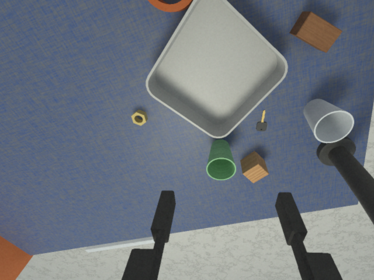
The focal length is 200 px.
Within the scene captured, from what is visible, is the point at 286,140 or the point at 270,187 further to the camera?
the point at 270,187

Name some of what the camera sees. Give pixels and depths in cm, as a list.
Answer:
- bin (215,68): 42.0 cm
- nut (136,119): 50.9 cm
- block (315,31): 32.4 cm
- cup (221,165): 50.9 cm
- key (261,124): 47.6 cm

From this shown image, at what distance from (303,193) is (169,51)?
0.567m

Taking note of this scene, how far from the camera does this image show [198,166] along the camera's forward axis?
0.583 metres

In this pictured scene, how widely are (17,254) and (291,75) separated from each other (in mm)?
1276

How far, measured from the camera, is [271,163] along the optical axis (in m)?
0.543

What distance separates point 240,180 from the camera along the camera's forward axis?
23.31 inches

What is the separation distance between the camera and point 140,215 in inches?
29.15

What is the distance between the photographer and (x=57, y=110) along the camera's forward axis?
532mm

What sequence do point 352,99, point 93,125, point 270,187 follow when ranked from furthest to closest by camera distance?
point 270,187 → point 93,125 → point 352,99

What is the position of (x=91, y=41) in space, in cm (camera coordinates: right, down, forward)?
(-19.1, -20.2, 42.9)

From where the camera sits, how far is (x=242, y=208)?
0.663 m

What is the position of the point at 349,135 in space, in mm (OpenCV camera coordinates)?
(420, -10, 466)

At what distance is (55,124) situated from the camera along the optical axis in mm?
557

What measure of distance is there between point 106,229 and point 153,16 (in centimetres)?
76.8

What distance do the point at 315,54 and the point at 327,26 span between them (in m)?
0.068

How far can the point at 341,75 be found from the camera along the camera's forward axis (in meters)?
0.392
